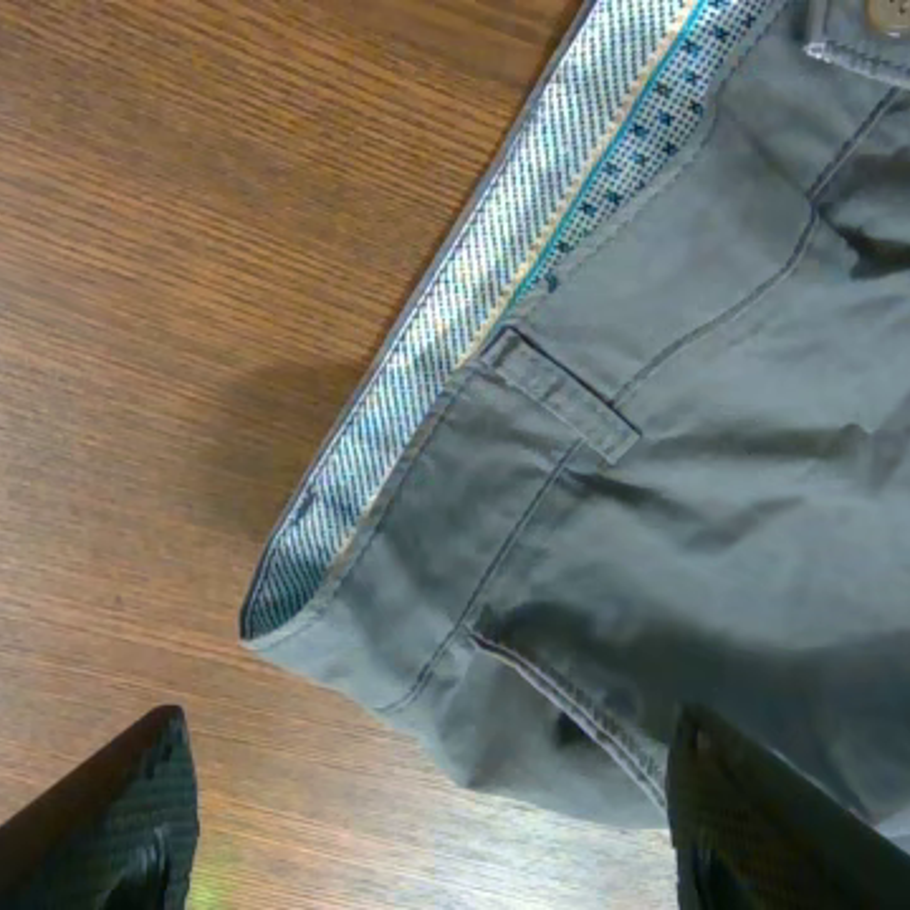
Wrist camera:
how far r the fingers from the grey shorts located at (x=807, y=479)
Roughly is fine.
=> 16 centimeters.
